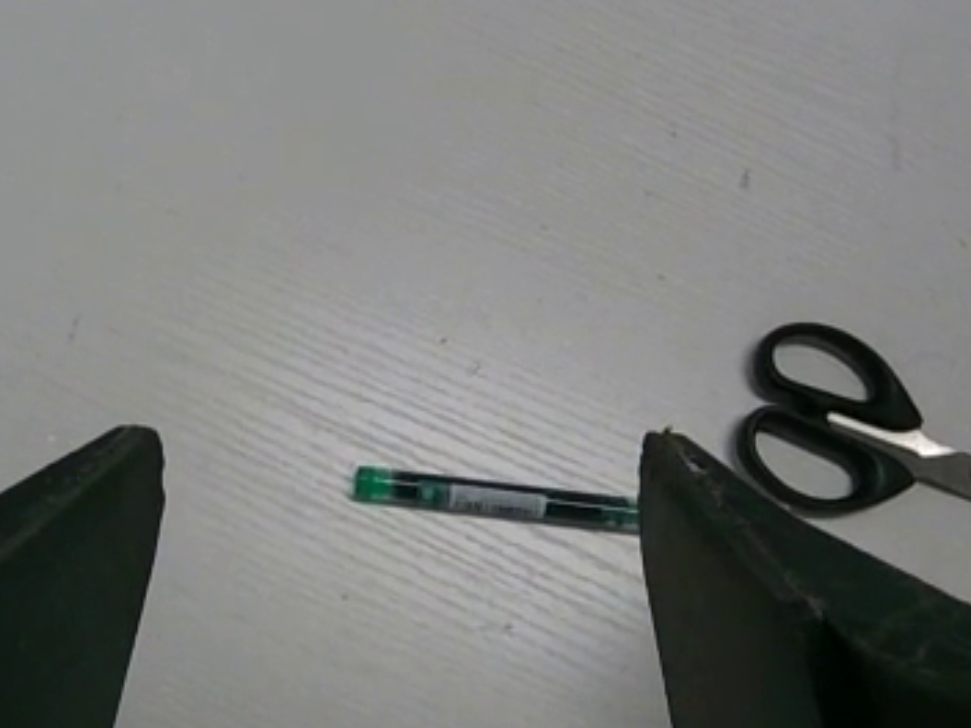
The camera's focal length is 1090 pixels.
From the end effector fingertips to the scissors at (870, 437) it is 26 cm.
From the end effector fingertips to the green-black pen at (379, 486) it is 18 cm.
